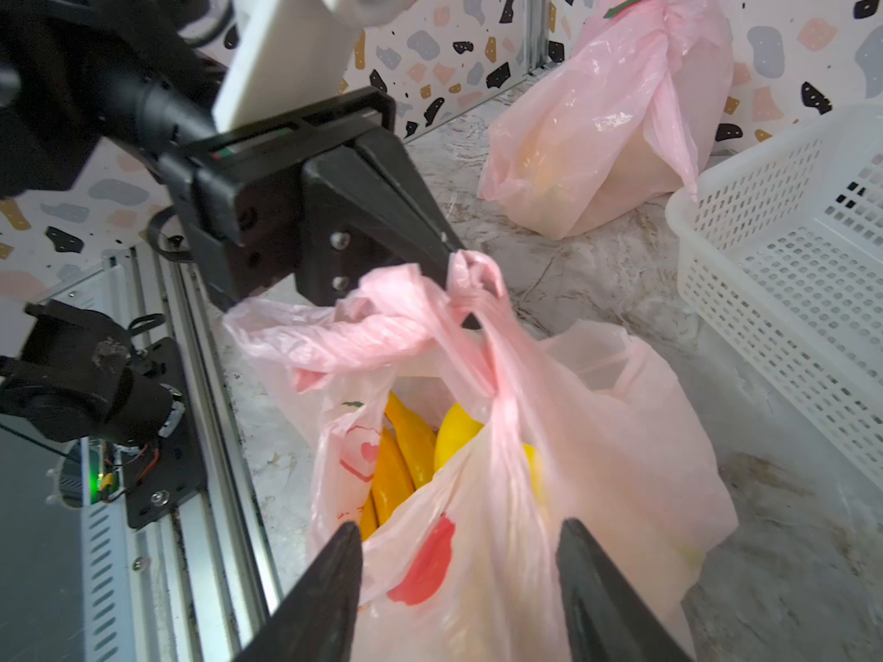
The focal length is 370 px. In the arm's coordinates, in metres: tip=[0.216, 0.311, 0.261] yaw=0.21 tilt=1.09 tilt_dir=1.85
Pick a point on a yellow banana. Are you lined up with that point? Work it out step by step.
Yellow banana: pixel (415, 437)
Going straight down, the gripper lands at: (502, 588)
Offset right in the image ≈ -0.064 m
Offset up in the image ≈ 0.096 m
Image right, in the arm's axes = (cos(yaw), sin(yaw)) = (cos(0.21), sin(0.21)) = (0.978, 0.208)
Image up, in the arm's axes = (-sin(yaw), cos(yaw)) = (-0.208, 0.978)
Move = offset right × image right + offset up × image up = -0.064 × (0.978, 0.208) + 0.096 × (-0.208, 0.978) = (-0.083, 0.081) m
New position = tip + move = (0.216, 0.311) + (-0.083, 0.081) = (0.133, 0.392) m
Length of the move = √((-0.083)² + 0.081²) = 0.116 m
Lined up (within 0.02 m)? 0.116 ≥ 0.02, so no
